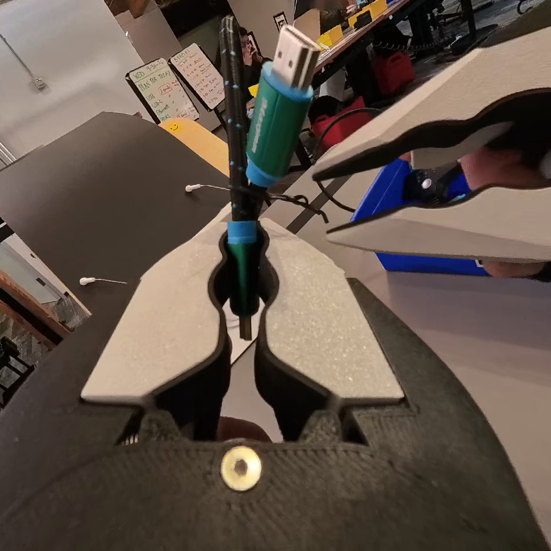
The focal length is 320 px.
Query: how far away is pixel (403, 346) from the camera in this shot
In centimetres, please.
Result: I'd estimate 7.8cm.
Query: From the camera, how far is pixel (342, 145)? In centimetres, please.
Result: Looks like 11.3cm.
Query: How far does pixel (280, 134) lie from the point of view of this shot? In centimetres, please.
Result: 8.4cm, roughly.
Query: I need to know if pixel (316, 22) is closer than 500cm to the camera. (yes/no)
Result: yes
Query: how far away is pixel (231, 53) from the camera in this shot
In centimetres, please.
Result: That's 10.1cm.
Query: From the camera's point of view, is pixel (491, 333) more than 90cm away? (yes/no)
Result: no
